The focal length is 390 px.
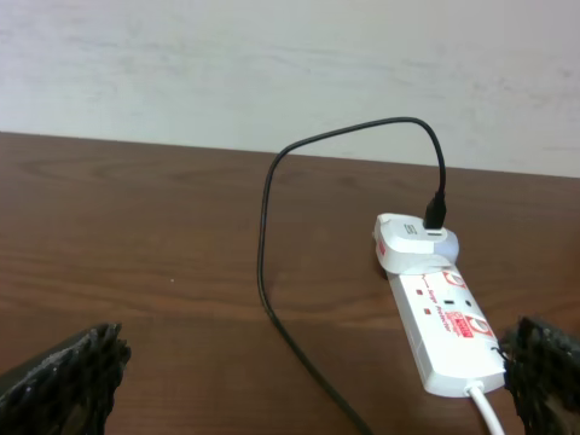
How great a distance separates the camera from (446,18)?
20.29 inches

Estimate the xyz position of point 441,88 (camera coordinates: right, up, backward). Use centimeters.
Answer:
(22.3, 18.9, -56.3)

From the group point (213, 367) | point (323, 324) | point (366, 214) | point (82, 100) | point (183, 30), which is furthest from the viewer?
point (82, 100)

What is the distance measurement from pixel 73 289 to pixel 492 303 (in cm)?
37.2

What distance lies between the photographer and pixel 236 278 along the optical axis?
14.30 inches

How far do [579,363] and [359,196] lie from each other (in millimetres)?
450

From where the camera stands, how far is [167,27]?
52.2 centimetres

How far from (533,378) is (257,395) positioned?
0.22 m

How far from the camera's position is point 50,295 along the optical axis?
337 mm

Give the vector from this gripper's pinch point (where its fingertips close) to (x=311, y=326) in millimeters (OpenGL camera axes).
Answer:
(13, -53, -220)

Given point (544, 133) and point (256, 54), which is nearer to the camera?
point (256, 54)

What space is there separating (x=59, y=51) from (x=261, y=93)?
27.5 centimetres

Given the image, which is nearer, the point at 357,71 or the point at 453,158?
the point at 357,71

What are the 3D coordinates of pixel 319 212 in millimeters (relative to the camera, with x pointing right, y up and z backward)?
(36, 7, -473)

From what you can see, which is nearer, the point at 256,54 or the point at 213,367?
the point at 213,367

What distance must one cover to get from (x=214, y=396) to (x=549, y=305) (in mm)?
306

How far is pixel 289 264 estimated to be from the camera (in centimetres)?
38.4

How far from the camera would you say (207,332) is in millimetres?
307

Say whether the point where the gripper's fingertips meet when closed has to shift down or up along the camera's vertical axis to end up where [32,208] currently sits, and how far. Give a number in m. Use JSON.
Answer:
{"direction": "up", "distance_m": 0.045}

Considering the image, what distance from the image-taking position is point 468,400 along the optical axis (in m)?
0.26

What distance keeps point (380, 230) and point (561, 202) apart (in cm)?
34.4

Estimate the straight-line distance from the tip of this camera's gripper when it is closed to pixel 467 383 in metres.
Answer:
0.21

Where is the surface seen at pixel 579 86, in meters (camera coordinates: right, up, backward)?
(0.432, 0.195, -0.559)

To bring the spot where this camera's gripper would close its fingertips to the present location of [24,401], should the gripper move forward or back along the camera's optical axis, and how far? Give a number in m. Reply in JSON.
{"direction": "back", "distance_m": 0.026}

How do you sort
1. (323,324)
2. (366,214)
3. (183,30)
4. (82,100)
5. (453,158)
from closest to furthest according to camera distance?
(323,324) → (366,214) → (183,30) → (82,100) → (453,158)

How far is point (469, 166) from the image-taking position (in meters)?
0.62

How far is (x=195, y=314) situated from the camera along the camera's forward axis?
32.3 cm
